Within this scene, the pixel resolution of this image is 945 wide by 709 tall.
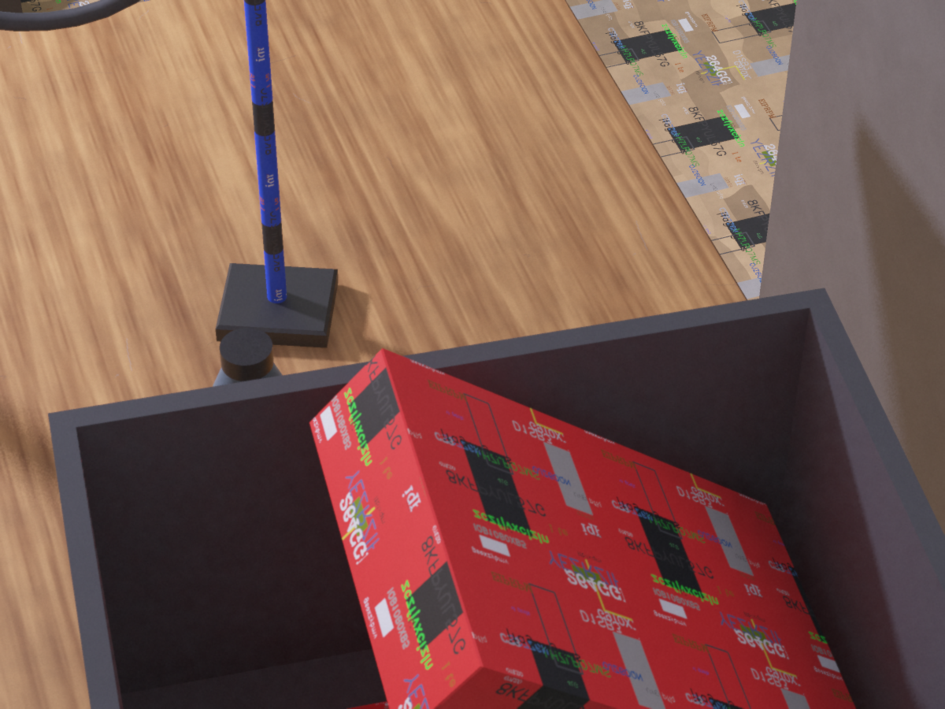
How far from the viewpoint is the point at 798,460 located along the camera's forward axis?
1274 mm

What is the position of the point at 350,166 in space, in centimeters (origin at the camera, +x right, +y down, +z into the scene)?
(-8.4, -12.9, 162.1)

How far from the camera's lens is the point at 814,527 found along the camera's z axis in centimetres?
126.4

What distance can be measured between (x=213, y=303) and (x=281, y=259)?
7.1cm

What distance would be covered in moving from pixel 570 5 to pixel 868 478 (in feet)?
6.714

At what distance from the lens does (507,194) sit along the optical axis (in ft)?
5.256

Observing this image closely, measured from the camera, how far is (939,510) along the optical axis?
76.51 inches

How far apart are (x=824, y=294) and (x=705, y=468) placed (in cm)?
12.6

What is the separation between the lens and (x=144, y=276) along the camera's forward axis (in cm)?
154.4

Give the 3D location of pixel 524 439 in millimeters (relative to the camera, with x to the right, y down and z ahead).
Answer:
(25, 41, 1138)

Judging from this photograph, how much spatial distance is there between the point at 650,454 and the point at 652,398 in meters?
0.044

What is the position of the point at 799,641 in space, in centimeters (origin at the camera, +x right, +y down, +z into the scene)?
(16.5, 14.4, 119.0)

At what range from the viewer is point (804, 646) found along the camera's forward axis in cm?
119.0

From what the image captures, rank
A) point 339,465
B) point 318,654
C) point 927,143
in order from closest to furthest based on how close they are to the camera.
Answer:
point 339,465 → point 318,654 → point 927,143

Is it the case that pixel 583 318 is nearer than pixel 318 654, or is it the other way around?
pixel 318 654

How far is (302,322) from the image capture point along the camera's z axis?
1493mm

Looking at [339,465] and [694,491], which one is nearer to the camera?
[339,465]

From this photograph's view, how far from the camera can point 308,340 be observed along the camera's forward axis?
1.493 m

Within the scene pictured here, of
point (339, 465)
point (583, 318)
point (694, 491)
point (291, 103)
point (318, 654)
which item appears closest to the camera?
point (339, 465)

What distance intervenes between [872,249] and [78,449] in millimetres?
973

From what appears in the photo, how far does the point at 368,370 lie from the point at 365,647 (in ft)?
0.885

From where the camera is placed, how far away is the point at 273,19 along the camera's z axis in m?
1.736

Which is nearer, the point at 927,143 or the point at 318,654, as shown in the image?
the point at 318,654
